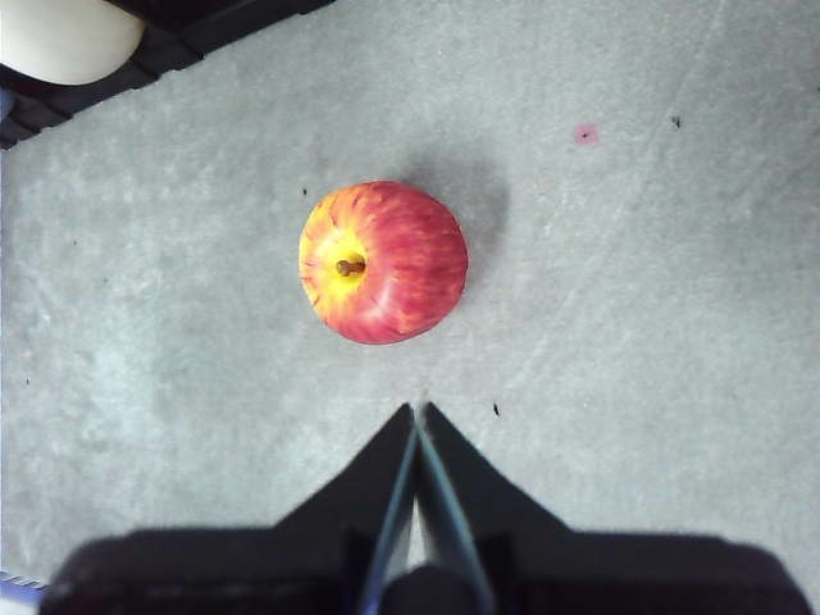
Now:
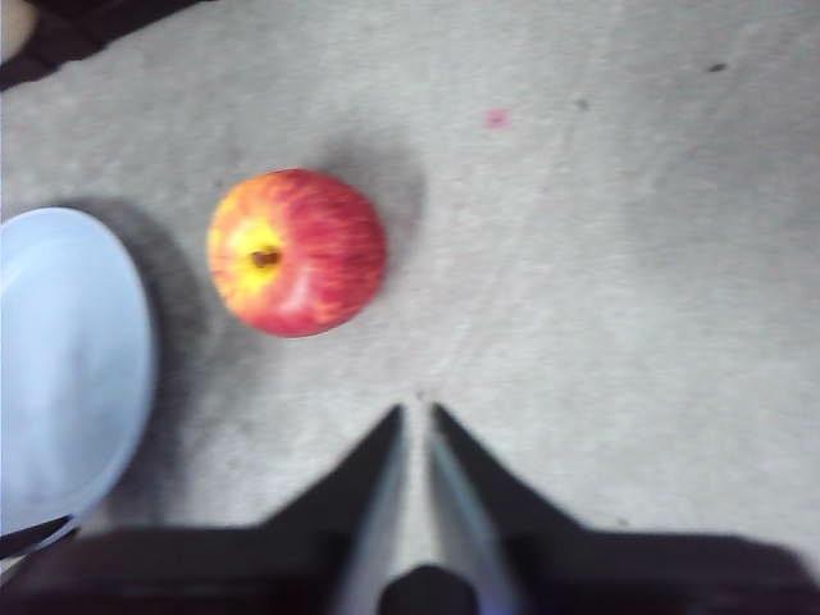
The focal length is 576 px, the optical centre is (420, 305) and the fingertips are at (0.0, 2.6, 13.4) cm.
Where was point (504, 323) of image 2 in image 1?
[583, 341]
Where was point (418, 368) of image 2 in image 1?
[493, 381]
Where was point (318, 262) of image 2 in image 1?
[402, 273]
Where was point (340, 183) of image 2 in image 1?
[424, 195]
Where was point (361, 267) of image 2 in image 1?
[443, 279]
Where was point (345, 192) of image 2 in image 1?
[429, 205]
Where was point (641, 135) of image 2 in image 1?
[739, 154]
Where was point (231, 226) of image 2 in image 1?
[320, 235]
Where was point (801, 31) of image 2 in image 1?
out of view
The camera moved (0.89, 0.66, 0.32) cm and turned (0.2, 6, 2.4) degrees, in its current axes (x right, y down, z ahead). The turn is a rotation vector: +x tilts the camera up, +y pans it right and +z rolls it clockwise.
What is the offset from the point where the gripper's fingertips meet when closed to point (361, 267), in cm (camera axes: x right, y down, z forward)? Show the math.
In image 1: (443, 279)
Lens distortion: small
Without the rotation = (443, 279) rotated by (-0.2, -6, -2.4) degrees = (382, 281)
Disparity in x = 382 - 361 = 21 px
Pixels from centre = 382 - 420 = -38 px
Depth = (focal length * move right - pixels from centre * move ahead) / disparity = (576 * 0.89 - (-38) * 0.32) / 21 = (512.64 - (-12.16)) / 21 = 524.8 / 21 = 25.0 cm
Right of the camera = (x - centre x) * depth / focal length = (361 - 420) * 25.0 / 576 = -2.6 cm
Down from the camera = (y - centre y) * depth / focal length = (267 - 305) * 25.0 / 576 = -1.6 cm
Offset = (right, down, depth) - fingertips = (-2.6, -1.6, 25.0) - (0.0, 2.6, 13.4) = (-2.6, -4.2, 11.6) cm
If I closed now, would that point be between the fingertips? no
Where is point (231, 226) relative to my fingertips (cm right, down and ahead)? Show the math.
In image 1: (320, 235)
Lens distortion: small
Without the rotation = (320, 235) rotated by (-0.2, -6, -2.4) degrees = (254, 241)
Disparity in x = 254 - 231 = 23 px
Pixels from centre = 254 - 420 = -166 px
Depth = (focal length * move right - pixels from centre * move ahead) / disparity = (576 * 0.89 - (-166) * 0.32) / 23 = (512.64 - (-53.12)) / 23 = 565.76 / 23 = 24.6 cm
Right of the camera = (x - centre x) * depth / focal length = (231 - 420) * 24.6 / 576 = -8.1 cm
Down from the camera = (y - centre y) * depth / focal length = (226 - 305) * 24.6 / 576 = -3.4 cm
Offset = (right, down, depth) - fingertips = (-8.1, -3.4, 24.6) - (0.0, 2.6, 13.4) = (-8.1, -6.0, 11.2) cm
If I closed now, would that point be between the fingertips? no
